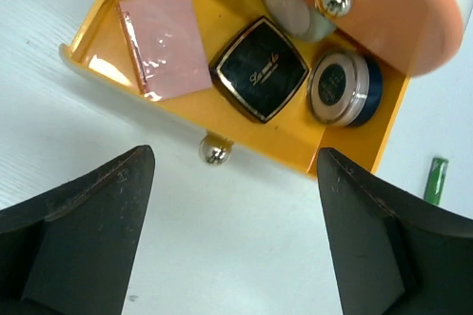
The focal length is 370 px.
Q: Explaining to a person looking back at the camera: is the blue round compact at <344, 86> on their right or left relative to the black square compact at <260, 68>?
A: left
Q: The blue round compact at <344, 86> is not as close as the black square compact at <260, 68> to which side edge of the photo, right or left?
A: left
